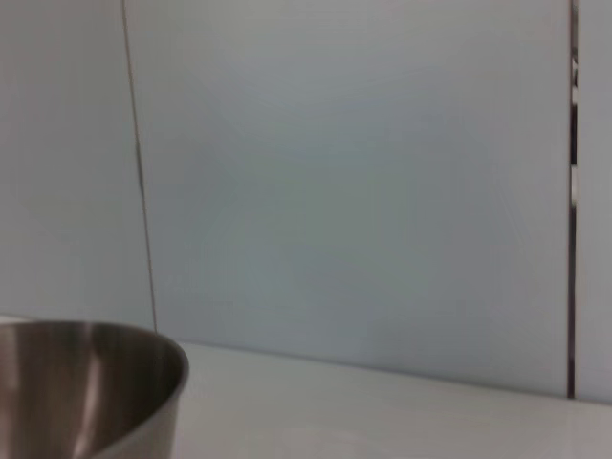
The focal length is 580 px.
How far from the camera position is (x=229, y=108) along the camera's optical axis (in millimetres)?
530

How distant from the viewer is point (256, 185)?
0.532 meters

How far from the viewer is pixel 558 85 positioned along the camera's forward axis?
0.399m

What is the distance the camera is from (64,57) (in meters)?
0.617

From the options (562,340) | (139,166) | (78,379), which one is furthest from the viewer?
(139,166)

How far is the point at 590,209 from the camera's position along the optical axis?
15.97 inches

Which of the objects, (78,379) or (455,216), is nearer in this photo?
(78,379)

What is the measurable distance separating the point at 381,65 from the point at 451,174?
0.102 meters

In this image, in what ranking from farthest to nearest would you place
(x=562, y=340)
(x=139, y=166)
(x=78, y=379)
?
(x=139, y=166), (x=562, y=340), (x=78, y=379)

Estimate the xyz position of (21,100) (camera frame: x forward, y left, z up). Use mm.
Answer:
(663, 330, 147)

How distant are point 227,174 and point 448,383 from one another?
0.889ft

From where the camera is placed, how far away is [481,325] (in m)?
0.457

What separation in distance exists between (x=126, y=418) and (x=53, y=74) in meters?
0.449

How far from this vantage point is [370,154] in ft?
1.553

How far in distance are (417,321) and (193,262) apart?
9.30 inches

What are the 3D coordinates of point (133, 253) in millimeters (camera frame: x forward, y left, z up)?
(625, 192, -25)

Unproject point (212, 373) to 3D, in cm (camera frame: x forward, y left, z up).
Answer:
(51.9, 8.9, -12.7)

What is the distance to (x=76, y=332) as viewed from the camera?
34.4 centimetres

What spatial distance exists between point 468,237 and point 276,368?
0.207m

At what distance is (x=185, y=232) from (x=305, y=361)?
0.579 ft

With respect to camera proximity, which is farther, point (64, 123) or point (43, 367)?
point (64, 123)

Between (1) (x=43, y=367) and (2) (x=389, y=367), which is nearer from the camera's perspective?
(1) (x=43, y=367)

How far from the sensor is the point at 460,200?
0.446 m
